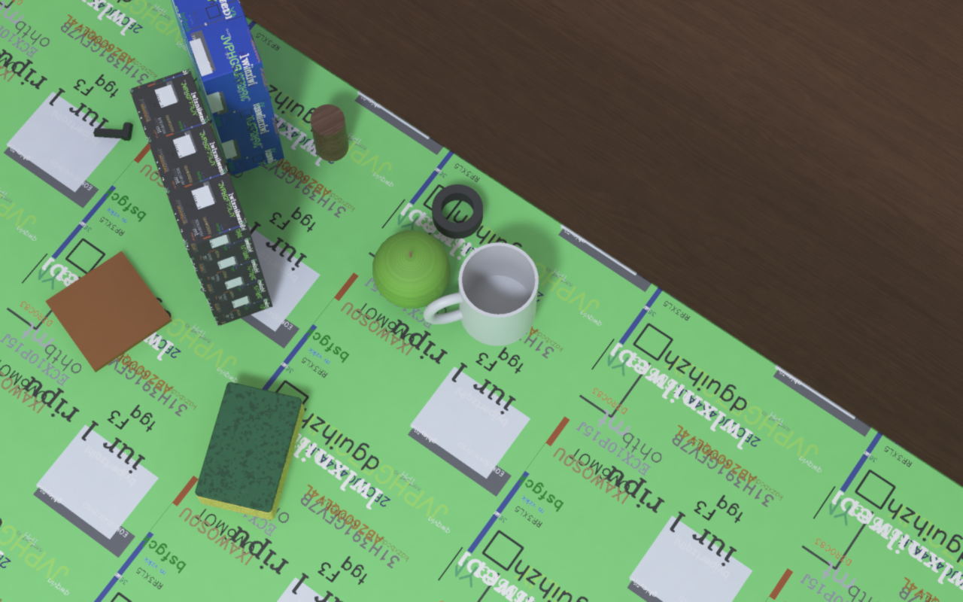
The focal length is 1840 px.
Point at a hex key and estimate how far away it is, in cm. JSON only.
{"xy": [116, 133], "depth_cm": 183.0}
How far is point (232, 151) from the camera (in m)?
1.78
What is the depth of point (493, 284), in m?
1.78
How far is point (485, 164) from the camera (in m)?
2.75
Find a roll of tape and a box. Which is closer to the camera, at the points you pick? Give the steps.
Roll of tape: at (454, 196), depth ≈ 180.5 cm
Box: at (202, 196), depth ≈ 159.0 cm
Compare the depths: 159.0 < 180.5
Closer to the camera: box
